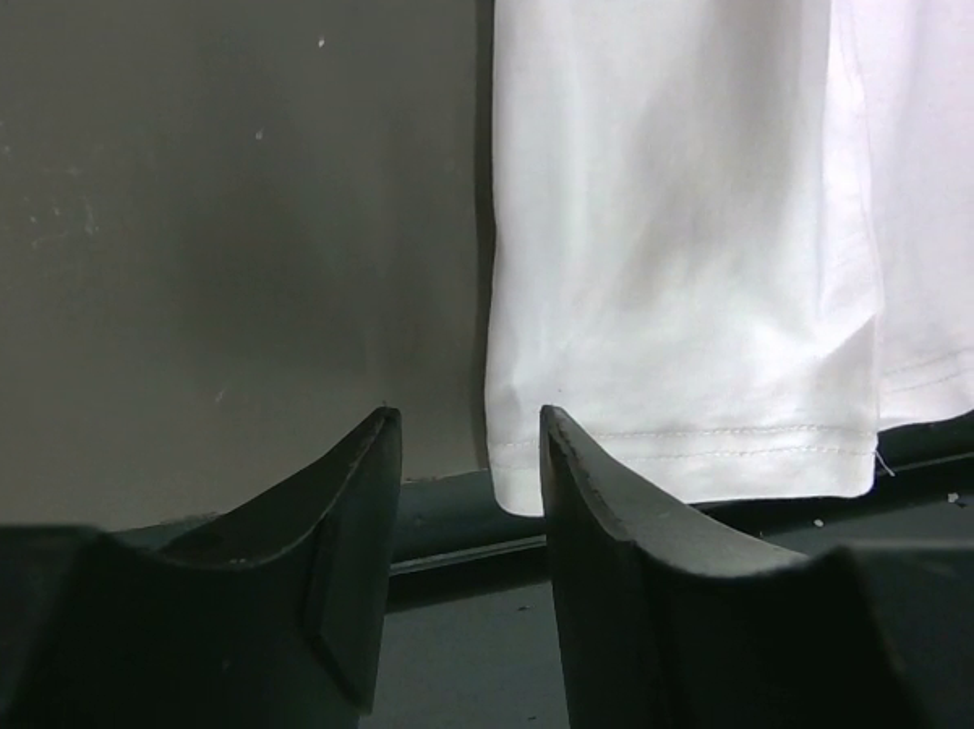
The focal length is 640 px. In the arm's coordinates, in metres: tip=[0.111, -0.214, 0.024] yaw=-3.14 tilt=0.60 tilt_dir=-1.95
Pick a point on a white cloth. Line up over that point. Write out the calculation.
White cloth: pixel (734, 130)
Where the gripper would land: (453, 396)
Offset right in the picture: about 0.064 m
Offset up in the picture: about 0.065 m
Picture right, in the arm's axes = (cos(yaw), sin(yaw)) = (cos(-3.14), sin(-3.14)) = (-1.000, -0.002)
Picture up, in the arm's axes = (-sin(yaw), cos(yaw)) = (0.002, -1.000)
Move = offset right * picture right + offset up * picture up = 0.064 * (-1.000, -0.002) + 0.065 * (0.002, -1.000) = (-0.064, -0.065) m
Goal = tip + move = (0.111, -0.214) + (-0.064, -0.065) = (0.047, -0.279) m
Distance to move = sqrt((-0.064)^2 + (-0.065)^2) = 0.091 m
Lined up already (within 0.02 m)? 0.091 >= 0.02, so no
